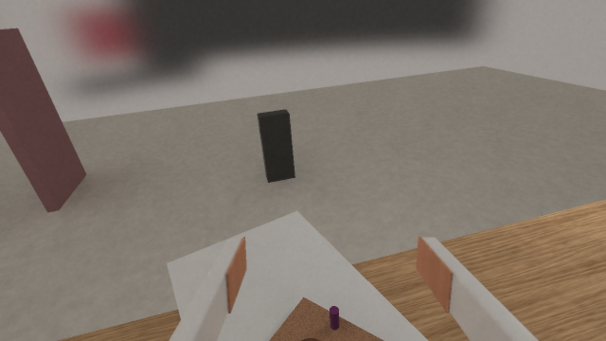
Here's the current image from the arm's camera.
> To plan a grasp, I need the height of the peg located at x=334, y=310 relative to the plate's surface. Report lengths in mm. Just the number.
32
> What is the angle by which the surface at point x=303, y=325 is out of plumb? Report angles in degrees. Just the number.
90
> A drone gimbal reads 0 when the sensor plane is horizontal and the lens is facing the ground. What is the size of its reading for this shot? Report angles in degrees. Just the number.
61
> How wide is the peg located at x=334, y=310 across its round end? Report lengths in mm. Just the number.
12
